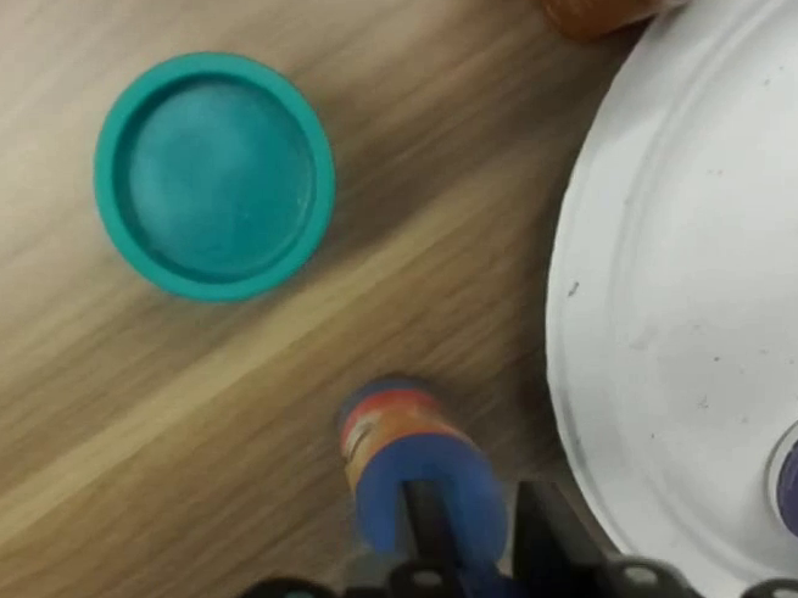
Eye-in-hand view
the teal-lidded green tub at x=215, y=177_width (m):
0.05
